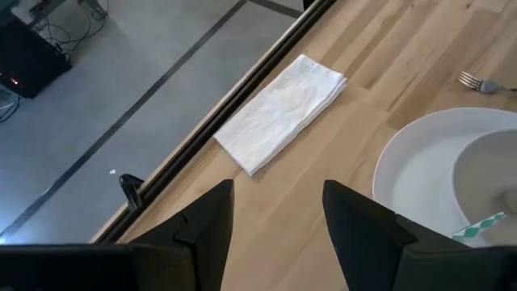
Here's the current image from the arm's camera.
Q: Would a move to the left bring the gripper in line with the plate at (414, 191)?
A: No.
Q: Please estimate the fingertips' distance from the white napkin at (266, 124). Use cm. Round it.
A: Close to 36 centimeters.
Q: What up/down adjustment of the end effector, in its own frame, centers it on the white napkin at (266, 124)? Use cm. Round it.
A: It's 7 centimeters down in the gripper's frame.
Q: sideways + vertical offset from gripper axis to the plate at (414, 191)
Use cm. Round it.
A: It's 20 centimeters right and 13 centimeters down.
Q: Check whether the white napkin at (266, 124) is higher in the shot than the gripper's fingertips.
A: Yes.
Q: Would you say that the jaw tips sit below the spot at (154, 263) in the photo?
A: No.
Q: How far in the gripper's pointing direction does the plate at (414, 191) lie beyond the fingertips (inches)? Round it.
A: I'd say 9 inches.
